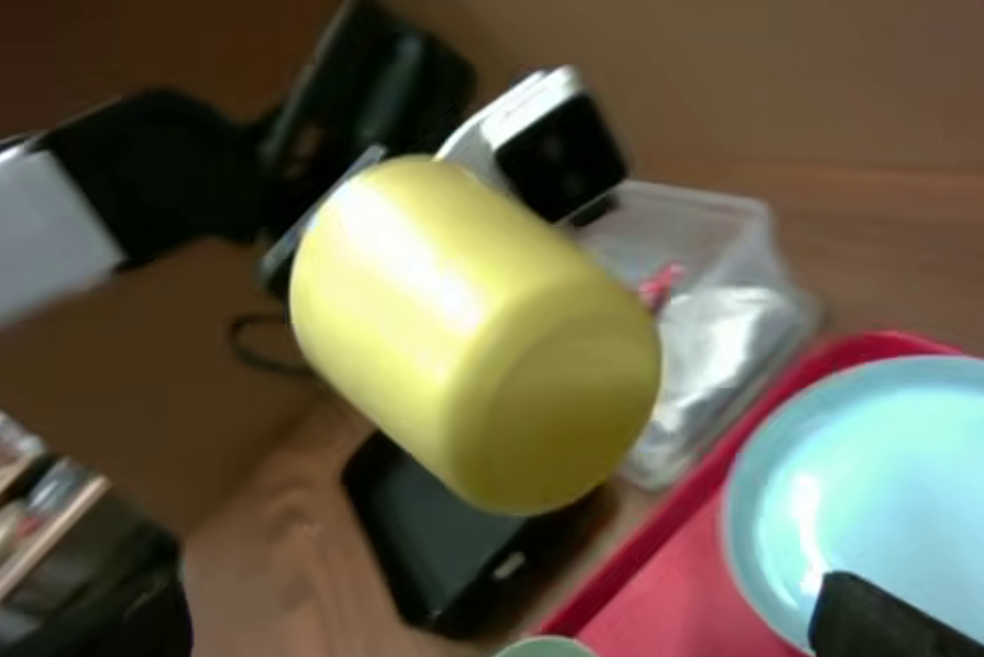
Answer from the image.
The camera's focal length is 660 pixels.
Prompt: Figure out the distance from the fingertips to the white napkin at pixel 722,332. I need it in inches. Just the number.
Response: 15.9

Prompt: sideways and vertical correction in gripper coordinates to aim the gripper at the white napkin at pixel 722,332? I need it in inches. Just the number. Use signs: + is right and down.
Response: 6.0, 4.0

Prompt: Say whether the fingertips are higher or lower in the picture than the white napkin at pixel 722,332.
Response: lower

